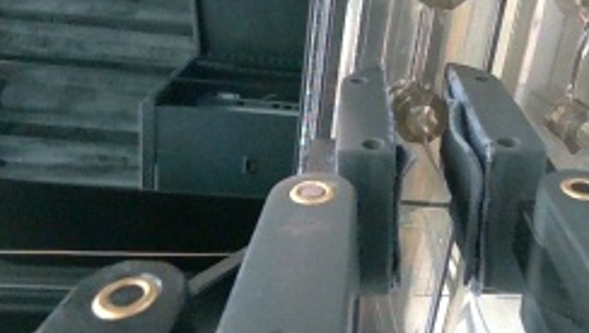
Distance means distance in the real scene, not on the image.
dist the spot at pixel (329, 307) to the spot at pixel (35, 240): 52.6 in
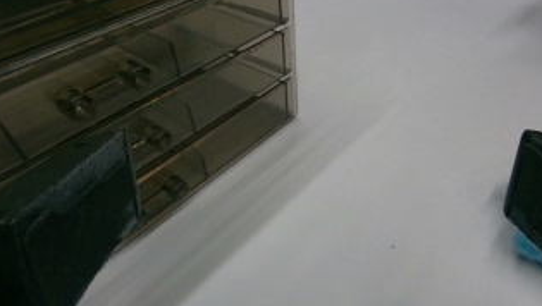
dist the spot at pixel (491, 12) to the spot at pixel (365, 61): 6.9 in
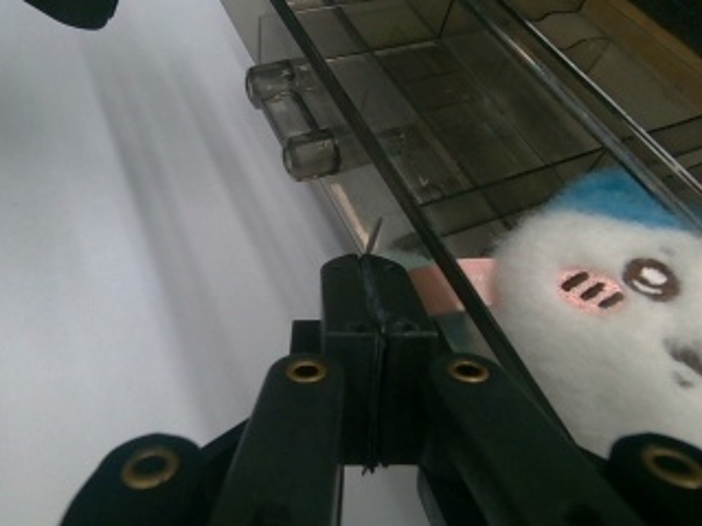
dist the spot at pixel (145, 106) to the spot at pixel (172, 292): 4.1 in
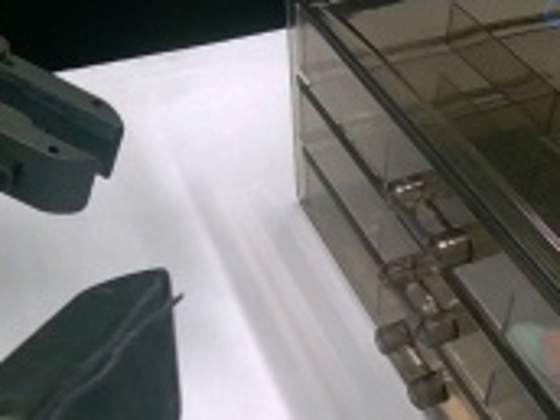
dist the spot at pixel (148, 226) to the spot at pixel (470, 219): 7.2 in
